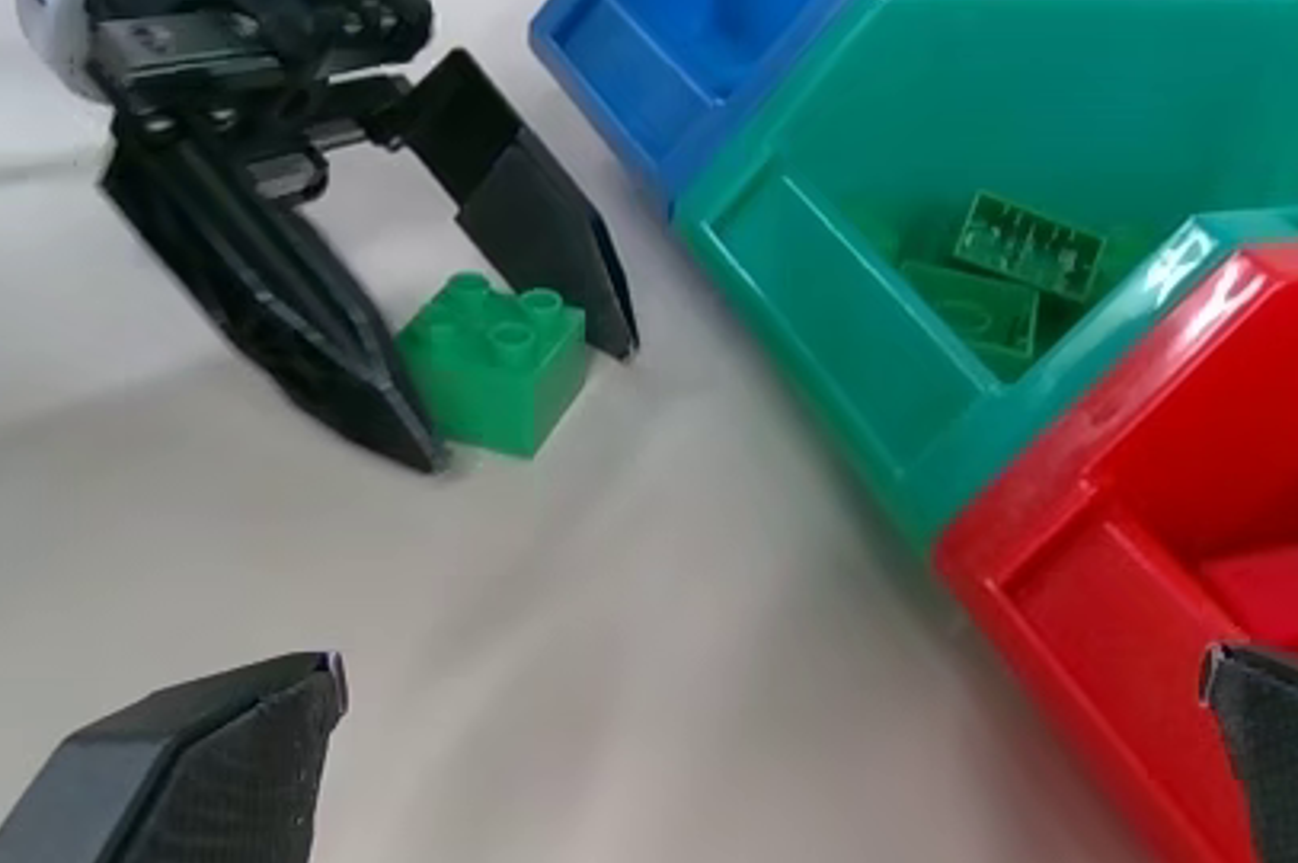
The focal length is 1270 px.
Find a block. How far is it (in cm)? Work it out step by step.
Location: (500, 362)
Endpoints: (397, 342), (581, 386)
Span in pixels = sqrt((581 - 397)^2 + (386 - 342)^2) = 189 px
Actual span ≈ 3.8 cm
Distance = focal length * actual span / span in pixels = 1270 * 3.8 / 189 = 25.5 cm
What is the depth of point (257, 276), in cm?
23.8
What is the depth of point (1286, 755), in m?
0.091
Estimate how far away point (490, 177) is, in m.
0.287
